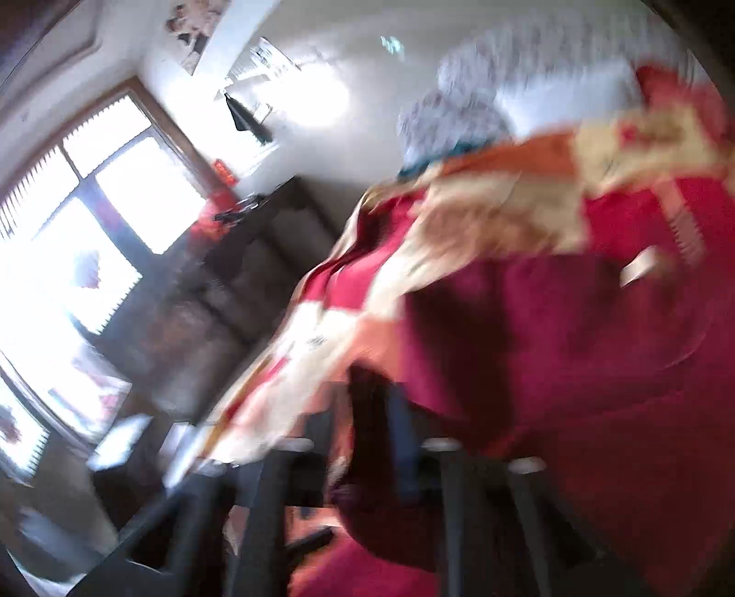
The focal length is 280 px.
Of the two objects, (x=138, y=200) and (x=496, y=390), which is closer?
(x=496, y=390)

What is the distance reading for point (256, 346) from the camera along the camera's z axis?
2.237 metres

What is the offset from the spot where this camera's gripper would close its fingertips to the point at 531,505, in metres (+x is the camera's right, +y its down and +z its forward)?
(0.042, 0.012, -0.079)

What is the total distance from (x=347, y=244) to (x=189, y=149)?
2.239 metres

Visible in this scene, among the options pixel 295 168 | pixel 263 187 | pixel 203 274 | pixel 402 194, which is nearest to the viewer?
pixel 402 194

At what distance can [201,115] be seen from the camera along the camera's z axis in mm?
1485

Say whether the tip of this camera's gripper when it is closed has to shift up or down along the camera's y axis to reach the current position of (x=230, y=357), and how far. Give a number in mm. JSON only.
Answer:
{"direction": "down", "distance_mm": 318}

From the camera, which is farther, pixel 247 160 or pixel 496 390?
pixel 247 160

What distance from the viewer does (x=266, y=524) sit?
50 mm

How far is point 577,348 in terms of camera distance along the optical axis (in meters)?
0.148

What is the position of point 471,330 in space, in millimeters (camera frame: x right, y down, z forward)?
(84, 11, 208)

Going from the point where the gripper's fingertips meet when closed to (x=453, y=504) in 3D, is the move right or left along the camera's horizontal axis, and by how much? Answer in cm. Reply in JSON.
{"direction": "right", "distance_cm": 2.1}

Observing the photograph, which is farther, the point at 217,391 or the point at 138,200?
the point at 217,391

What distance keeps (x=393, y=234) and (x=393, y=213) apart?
70 millimetres

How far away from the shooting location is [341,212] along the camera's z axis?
171.9cm

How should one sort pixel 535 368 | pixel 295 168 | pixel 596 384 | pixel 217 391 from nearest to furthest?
pixel 596 384 < pixel 535 368 < pixel 295 168 < pixel 217 391

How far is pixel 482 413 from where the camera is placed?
173mm

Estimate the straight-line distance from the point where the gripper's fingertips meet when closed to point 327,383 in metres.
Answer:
0.203

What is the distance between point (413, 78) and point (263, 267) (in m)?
1.667

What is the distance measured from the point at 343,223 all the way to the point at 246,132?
950 millimetres

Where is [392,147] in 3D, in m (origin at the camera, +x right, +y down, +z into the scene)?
(0.148, -0.804, 1.170)

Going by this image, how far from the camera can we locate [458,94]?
0.605 metres

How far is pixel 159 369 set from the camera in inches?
74.82

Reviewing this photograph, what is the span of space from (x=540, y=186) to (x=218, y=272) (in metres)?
1.429

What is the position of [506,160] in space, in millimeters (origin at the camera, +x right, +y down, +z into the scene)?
(223, -241, 345)

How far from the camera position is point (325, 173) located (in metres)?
1.514

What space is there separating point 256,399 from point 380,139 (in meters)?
1.268
